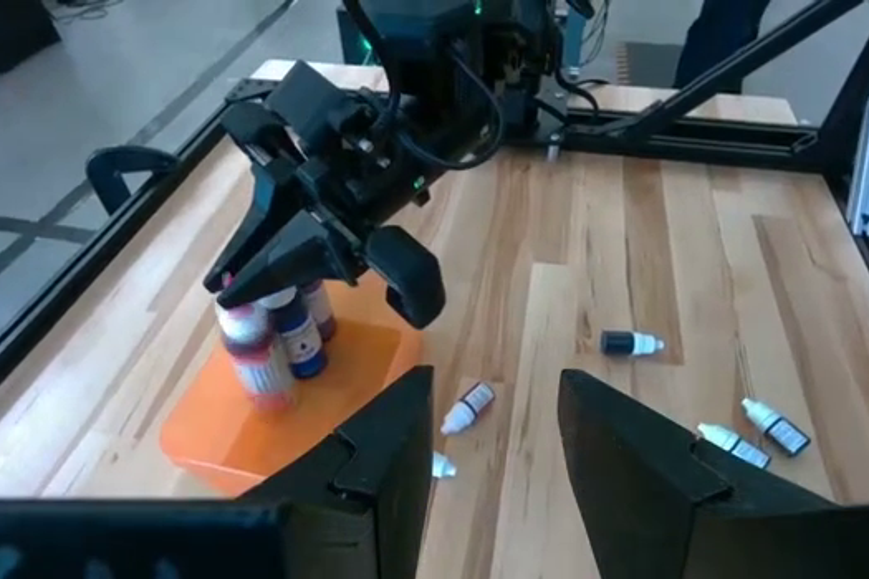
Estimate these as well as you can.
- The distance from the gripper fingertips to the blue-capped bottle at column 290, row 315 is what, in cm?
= 29.4
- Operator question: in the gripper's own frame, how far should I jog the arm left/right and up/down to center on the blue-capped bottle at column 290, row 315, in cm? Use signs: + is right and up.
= [-12.8, -8.0]
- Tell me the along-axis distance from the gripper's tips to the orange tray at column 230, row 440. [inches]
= 9.3
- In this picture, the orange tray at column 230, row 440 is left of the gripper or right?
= left
